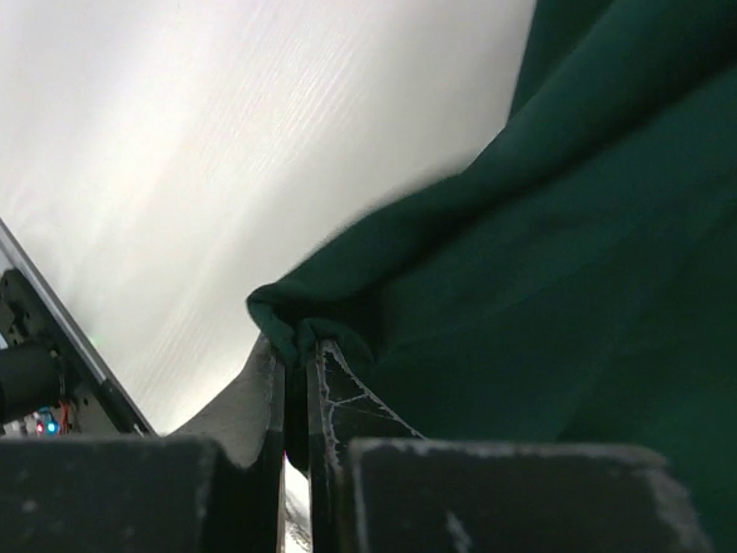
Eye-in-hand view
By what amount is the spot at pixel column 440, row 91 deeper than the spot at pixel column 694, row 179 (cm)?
4.2 cm
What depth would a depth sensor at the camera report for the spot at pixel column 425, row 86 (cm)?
27.7 cm
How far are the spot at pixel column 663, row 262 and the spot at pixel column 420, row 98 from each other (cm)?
13.3 cm
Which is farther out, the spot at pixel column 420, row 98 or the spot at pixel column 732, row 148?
The spot at pixel column 420, row 98
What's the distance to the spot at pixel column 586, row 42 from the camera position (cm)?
23.1 cm
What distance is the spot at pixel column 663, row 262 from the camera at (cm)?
24.5 cm
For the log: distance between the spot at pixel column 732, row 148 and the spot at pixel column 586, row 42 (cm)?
6.8 cm
